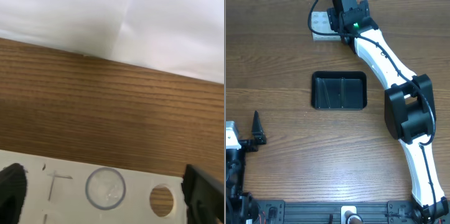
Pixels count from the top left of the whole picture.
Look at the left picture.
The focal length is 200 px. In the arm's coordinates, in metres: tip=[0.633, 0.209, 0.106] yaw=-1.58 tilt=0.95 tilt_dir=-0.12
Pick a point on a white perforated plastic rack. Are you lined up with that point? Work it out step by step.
White perforated plastic rack: at (55, 183)
Going straight down, the gripper lands at: (87, 193)
Gap right in the picture ~ -0.032 m
Gap up in the picture ~ 0.008 m
Picture right, in the arm's axes = (cos(yaw), sin(yaw)) = (cos(-1.58), sin(-1.58)) = (-0.009, -1.000)
Picture up, in the arm's axes = (-sin(yaw), cos(yaw)) = (1.000, -0.009)
Move = gap right * picture right + gap up * picture up = -0.032 * (-0.009, -1.000) + 0.008 * (1.000, -0.009) = (0.008, 0.032) m
Target = tip + move = (0.633, 0.209) + (0.008, 0.032) = (0.641, 0.241) m
Length of the move = sqrt(0.008**2 + 0.032**2) = 0.033 m
Lined up (within 0.02 m)? 0.033 >= 0.02, so no
